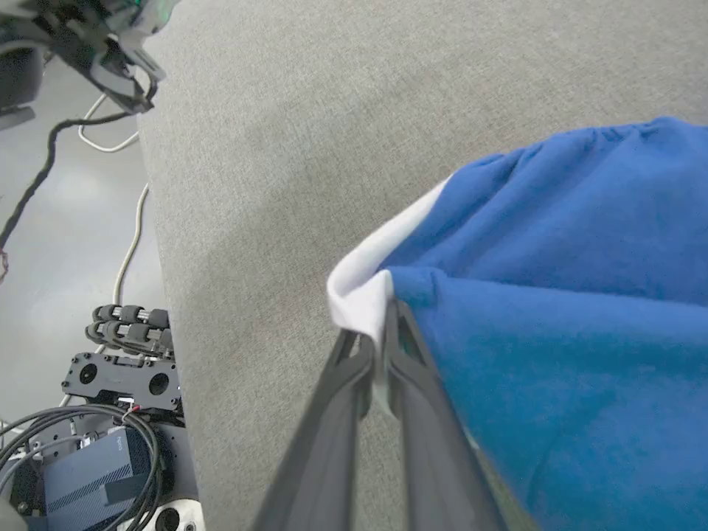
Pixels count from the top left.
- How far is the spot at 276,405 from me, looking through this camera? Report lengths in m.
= 0.166
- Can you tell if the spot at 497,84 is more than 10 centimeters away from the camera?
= yep
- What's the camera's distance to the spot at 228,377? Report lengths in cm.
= 18.2
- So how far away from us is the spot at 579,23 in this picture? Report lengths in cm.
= 19.6
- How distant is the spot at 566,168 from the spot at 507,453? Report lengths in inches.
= 3.8
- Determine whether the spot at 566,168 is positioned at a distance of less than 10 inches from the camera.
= yep
